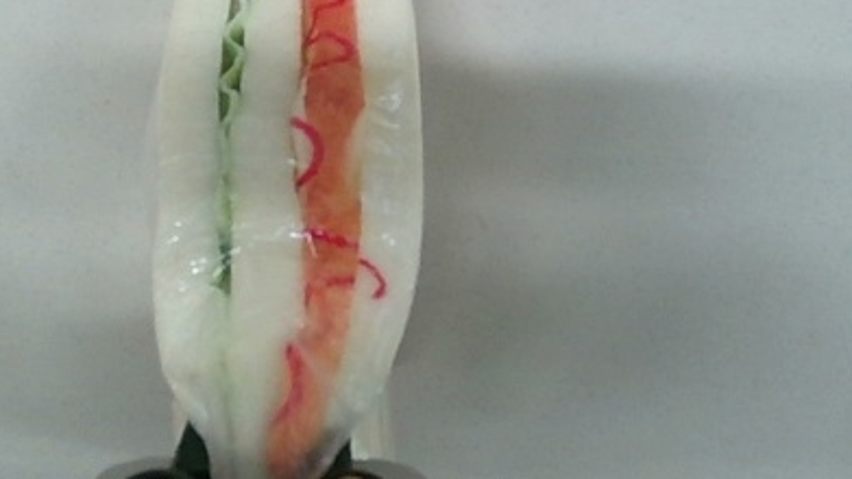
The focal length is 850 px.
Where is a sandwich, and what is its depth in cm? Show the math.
Pixel: (286, 251)
Endpoints: (153, 285), (415, 285)
Size in the image = 415 - 153 = 262 px
Actual size ~ 4.2 cm
Depth = focal length * actual size / size in the image = 850 * 4.2 / 262 = 13.6 cm
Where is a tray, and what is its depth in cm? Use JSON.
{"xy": [726, 101], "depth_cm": 22.6}
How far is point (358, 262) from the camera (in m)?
0.138
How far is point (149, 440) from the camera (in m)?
0.249
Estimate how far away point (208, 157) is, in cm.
14.2
